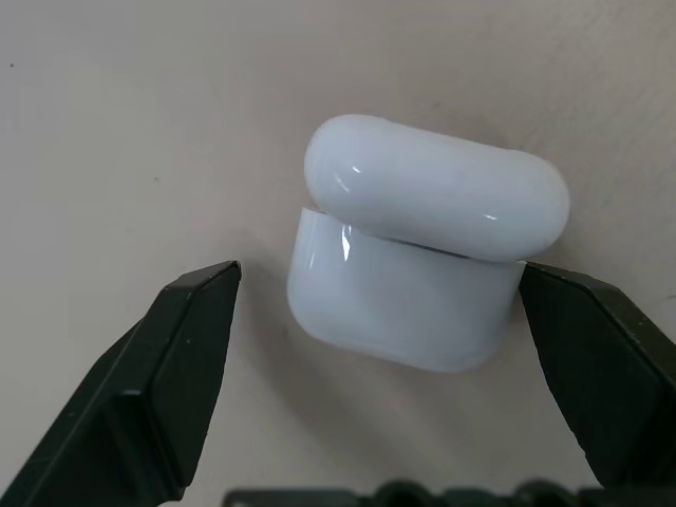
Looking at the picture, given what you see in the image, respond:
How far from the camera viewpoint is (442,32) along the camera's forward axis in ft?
0.317

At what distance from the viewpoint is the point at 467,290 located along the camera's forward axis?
0.272 ft

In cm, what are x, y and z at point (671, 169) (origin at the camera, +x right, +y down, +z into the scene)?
(7.7, -2.0, 9.6)

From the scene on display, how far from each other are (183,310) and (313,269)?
0.027m

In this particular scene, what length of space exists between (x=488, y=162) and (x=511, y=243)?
0.048 feet

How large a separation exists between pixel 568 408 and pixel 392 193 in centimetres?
5.2

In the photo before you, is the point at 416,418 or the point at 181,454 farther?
the point at 416,418

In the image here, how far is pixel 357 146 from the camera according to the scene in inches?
2.78

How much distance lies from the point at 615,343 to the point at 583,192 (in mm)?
45

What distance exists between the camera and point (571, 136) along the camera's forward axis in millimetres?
98

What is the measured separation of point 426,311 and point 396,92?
0.172 ft

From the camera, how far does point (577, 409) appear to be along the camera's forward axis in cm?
7.5

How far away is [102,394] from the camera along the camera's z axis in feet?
0.191

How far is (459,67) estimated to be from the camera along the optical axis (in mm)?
97

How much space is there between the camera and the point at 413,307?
8.4 cm

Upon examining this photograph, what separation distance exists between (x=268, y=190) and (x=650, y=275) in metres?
0.095

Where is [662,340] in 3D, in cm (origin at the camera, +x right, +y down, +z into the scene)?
(5.1, 1.3, 6.5)

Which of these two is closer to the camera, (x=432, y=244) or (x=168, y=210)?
(x=432, y=244)

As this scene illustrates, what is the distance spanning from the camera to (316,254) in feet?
0.283

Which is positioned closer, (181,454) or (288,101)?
(181,454)

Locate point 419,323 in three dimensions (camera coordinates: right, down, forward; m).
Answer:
(0.016, 0.014, 0.084)
